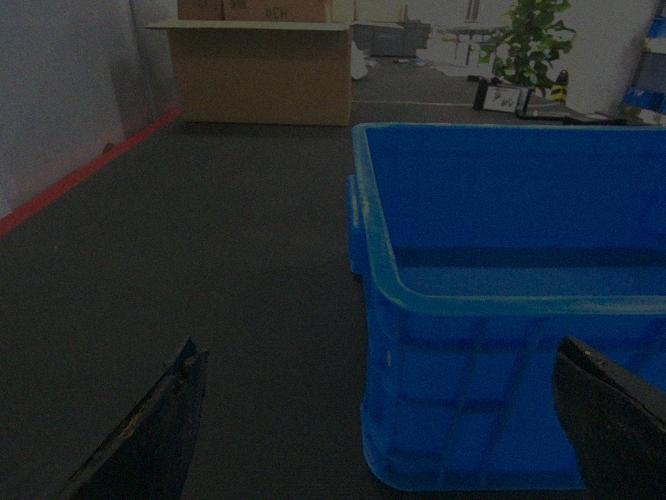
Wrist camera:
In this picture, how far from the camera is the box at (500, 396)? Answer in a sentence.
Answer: Relative to the camera, the box at (500, 396) sits at a depth of 23.5 cm.
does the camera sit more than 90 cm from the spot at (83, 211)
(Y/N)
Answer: N.
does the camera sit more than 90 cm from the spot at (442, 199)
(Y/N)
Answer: N.
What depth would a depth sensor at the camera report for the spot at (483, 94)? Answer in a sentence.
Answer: The spot at (483, 94) lies at roughly 132.4 cm from the camera.
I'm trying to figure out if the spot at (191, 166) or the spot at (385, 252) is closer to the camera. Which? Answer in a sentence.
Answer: Measured from the camera, the closer of the spot at (191, 166) and the spot at (385, 252) is the spot at (385, 252).
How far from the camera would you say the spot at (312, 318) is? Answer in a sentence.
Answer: Measured from the camera, the spot at (312, 318) is 44.2 cm away.
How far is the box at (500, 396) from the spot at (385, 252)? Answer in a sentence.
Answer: The actual distance between the box at (500, 396) and the spot at (385, 252) is close to 10.3 cm.
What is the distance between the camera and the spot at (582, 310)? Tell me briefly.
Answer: The depth of the spot at (582, 310) is 19.6 cm.
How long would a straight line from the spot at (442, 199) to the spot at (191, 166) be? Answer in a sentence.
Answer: The direct distance between the spot at (442, 199) and the spot at (191, 166) works out to 55.6 cm.
